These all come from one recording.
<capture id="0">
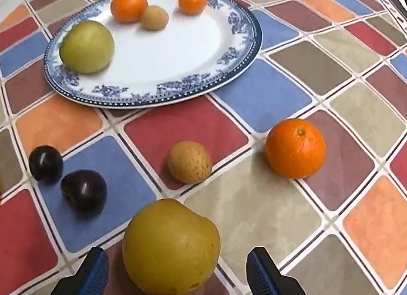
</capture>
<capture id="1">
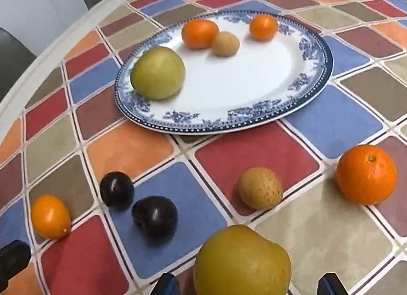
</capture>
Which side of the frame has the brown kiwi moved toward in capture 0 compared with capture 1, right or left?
Left

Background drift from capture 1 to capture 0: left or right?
Left

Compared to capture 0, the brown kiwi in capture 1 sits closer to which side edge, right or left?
Right

